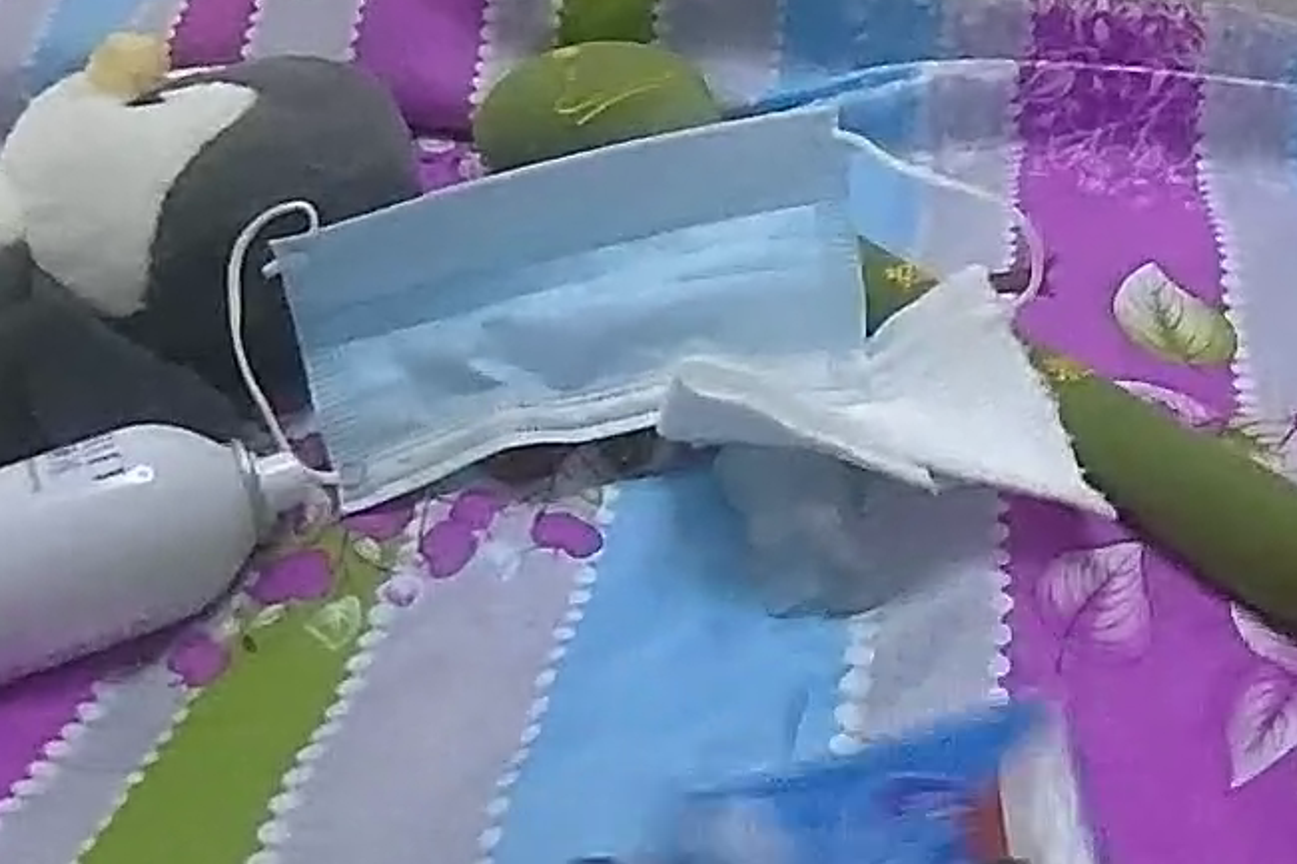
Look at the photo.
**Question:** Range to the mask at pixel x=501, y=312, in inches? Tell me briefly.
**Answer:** Looking through the camera, the mask at pixel x=501, y=312 is about 17.5 in away.

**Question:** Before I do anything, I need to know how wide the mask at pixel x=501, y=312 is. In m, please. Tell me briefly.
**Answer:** The span of the mask at pixel x=501, y=312 from edge to edge is 0.085 m.

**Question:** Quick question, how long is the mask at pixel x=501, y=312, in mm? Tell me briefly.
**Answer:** Tip to tip, the mask at pixel x=501, y=312 measures about 176 mm.

